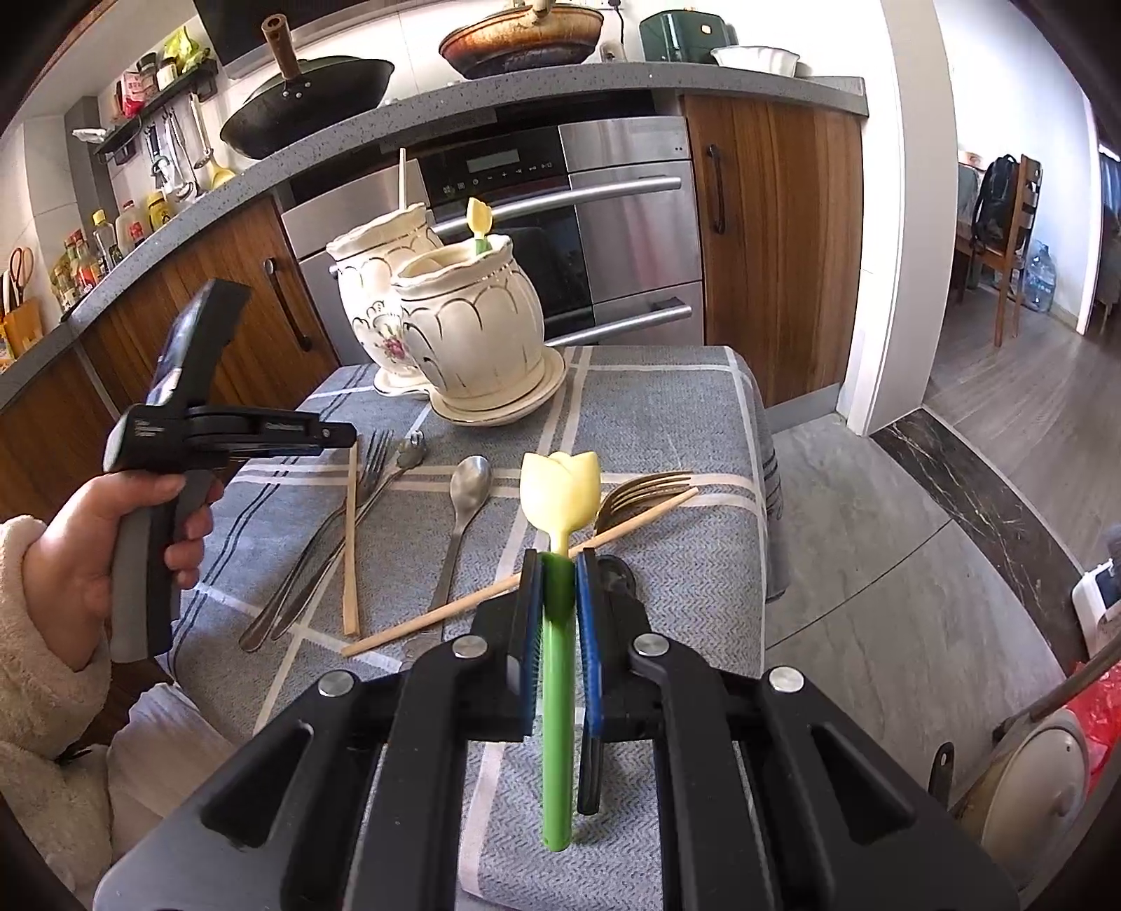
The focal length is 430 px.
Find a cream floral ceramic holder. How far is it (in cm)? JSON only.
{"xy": [455, 330], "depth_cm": 23.3}
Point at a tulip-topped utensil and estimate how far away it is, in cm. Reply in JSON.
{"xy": [478, 217], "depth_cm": 25.4}
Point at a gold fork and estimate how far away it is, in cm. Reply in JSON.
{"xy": [645, 488], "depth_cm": 21.3}
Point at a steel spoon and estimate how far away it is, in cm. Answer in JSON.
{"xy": [469, 483], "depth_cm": 24.3}
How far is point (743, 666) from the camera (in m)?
0.15
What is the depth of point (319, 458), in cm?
31.9
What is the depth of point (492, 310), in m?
0.23
